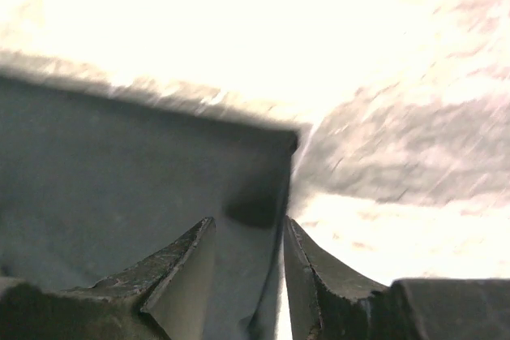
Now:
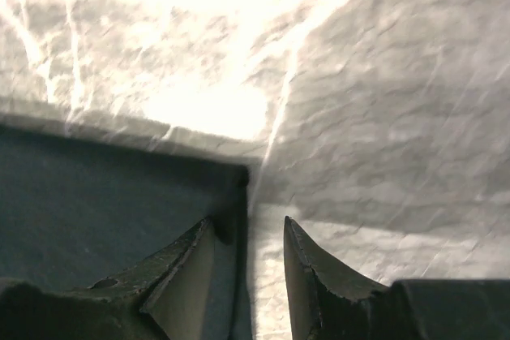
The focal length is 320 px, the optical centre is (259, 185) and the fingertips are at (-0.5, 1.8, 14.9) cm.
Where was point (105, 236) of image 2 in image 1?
[138, 204]
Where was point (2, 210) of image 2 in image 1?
[31, 177]
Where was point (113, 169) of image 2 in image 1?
[159, 131]
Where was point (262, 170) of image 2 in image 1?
[311, 134]
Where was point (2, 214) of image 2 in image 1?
[30, 181]
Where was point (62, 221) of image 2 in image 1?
[95, 189]
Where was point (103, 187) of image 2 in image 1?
[145, 150]
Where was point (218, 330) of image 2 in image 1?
[247, 304]
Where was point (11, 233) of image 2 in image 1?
[37, 202]
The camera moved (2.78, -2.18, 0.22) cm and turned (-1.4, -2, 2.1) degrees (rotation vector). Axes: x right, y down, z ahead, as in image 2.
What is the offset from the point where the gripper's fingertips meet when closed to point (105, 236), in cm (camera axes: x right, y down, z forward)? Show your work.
Same point in image 1: (138, 204)
Lens distortion: small
Corrected for the turn = (138, 204) rotated by (1.4, 2, -2.1) degrees = (151, 200)
Disparity in x = 151 − 105 = 46 px
Pixels from centre = 151 − 259 = -108 px
Depth = (focal length × move right − pixels from centre × move ahead) / disparity = (320 × 2.78 − (-108) × 0.22) / 46 = (889.6 − (-23.76)) / 46 = 913.36 / 46 = 19.9 cm
Right of the camera = (x − centre x) × depth / focal length = (105 − 259) × 19.9 / 320 = -9.6 cm
Down from the camera = (y − centre y) × depth / focal length = (236 − 185) × 19.9 / 320 = 3.2 cm
From the fingertips = (right, down, depth) − fingertips = (-9.6, 3.2, 19.9) − (-0.5, 1.8, 14.9) = (-9.1, 1.4, 5.0) cm
Would the fingertips close on that exact spot? no
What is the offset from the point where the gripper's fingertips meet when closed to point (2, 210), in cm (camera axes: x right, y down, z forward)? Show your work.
Same point in image 1: (31, 177)
Lens distortion: small
Corrected for the turn = (31, 177) rotated by (1.4, 2, -2.1) degrees = (47, 177)
Disparity in x = 47 − 2 = 45 px
Pixels from centre = 47 − 259 = -212 px
Depth = (focal length × move right − pixels from centre × move ahead) / disparity = (320 × 2.78 − (-212) × 0.22) / 45 = (889.6 − (-46.64)) / 45 = 936.24 / 45 = 20.8 cm
Right of the camera ≈ -17.0 cm
Down from the camera ≈ 1.6 cm
From the fingertips = (right, down, depth) − fingertips = (-17.0, 1.6, 20.8) − (-0.5, 1.8, 14.9) = (-16.5, -0.2, 5.9) cm
Would the fingertips close on that exact spot? no
